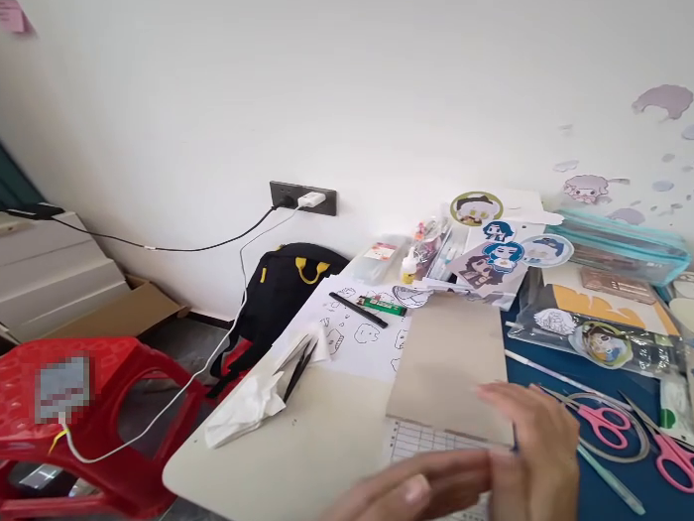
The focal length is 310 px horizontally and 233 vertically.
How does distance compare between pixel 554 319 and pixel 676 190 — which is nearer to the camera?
pixel 554 319

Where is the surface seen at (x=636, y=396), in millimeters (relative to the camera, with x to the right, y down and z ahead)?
(363, 226, 382)

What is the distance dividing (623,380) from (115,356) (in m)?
1.039

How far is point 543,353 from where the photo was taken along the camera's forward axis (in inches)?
16.93

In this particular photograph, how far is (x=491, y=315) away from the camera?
498mm

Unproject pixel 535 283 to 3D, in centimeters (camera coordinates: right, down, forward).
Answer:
(31.6, 5.0, 50.3)

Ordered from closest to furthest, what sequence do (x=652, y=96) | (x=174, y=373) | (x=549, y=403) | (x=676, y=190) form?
(x=549, y=403), (x=652, y=96), (x=676, y=190), (x=174, y=373)

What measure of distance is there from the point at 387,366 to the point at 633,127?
0.606 meters

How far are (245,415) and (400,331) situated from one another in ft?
0.773

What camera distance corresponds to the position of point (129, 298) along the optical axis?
1.474 metres

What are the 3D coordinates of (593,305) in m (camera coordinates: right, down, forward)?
(0.361, 0.088, 0.434)

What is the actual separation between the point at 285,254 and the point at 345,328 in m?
0.393

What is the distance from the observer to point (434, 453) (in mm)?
206

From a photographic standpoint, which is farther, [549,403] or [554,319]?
[554,319]

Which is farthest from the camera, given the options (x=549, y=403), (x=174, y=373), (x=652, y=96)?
(x=174, y=373)

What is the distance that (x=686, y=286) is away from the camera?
49.5cm

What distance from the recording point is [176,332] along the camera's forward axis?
168.4cm

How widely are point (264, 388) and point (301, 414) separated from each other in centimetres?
5.7

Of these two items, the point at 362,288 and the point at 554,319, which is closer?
the point at 554,319

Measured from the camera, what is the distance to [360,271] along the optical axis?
1.999ft

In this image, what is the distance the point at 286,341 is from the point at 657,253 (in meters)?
0.598

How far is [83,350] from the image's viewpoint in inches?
34.57

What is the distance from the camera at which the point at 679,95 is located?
1.214 ft
